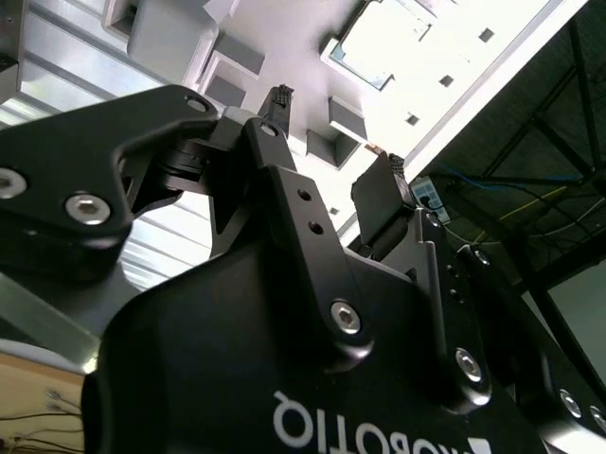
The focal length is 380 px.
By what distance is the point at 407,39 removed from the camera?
26.4 centimetres

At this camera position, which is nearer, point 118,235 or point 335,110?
point 118,235

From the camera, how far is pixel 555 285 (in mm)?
1224

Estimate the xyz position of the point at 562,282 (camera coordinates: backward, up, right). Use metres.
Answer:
(-1.208, -0.184, 0.853)

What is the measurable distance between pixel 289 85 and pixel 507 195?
50.03 inches

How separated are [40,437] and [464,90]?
1.436 m

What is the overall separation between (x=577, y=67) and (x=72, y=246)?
1212 millimetres

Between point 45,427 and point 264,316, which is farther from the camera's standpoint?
point 45,427

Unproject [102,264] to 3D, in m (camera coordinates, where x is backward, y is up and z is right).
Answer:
(-0.064, -0.007, -0.034)

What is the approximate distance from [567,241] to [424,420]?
1739 mm

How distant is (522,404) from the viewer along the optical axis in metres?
0.092

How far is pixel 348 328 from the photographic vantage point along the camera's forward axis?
0.068 meters

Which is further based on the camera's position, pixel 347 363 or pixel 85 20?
pixel 85 20

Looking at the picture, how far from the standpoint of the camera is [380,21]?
25.7 cm

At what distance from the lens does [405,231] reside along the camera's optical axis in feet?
0.430

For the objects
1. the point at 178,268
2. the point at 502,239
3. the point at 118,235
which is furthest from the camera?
the point at 502,239

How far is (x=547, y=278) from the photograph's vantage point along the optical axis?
1.267 meters

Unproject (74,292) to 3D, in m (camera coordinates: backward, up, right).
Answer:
(-0.063, -0.011, -0.038)

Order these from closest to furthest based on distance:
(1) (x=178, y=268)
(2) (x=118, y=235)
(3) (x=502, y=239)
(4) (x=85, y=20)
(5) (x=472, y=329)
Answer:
(2) (x=118, y=235)
(5) (x=472, y=329)
(4) (x=85, y=20)
(1) (x=178, y=268)
(3) (x=502, y=239)

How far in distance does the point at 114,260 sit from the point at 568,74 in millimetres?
1325

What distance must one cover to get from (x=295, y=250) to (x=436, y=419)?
0.139 ft

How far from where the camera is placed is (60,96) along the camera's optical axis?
0.309 meters

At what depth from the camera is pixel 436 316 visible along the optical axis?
8.4 cm
